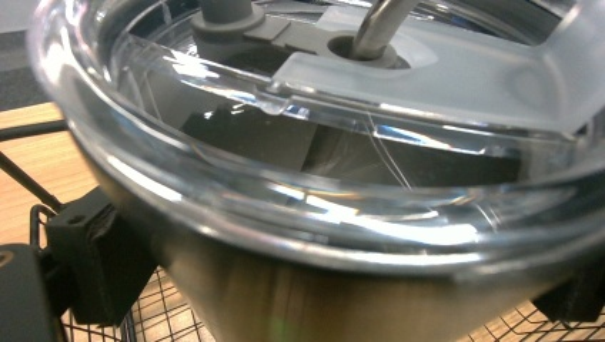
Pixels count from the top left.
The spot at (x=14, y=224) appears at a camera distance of 8 inches.
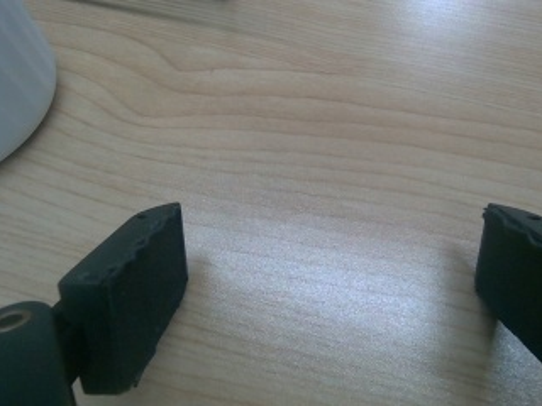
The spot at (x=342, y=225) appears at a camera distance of 4 inches.
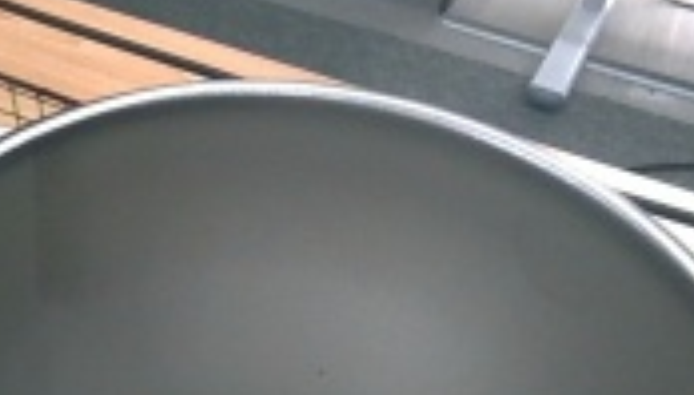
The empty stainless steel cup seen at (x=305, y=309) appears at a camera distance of 4 inches.
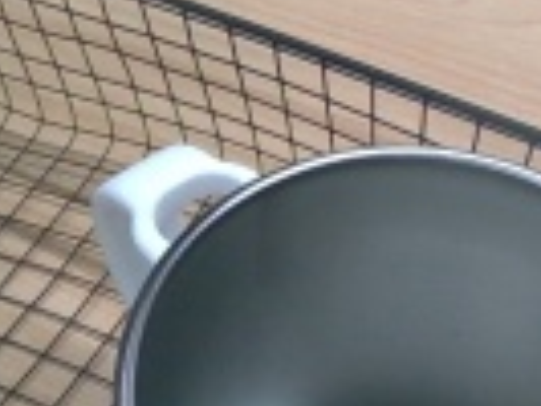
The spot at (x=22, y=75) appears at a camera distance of 13 inches.
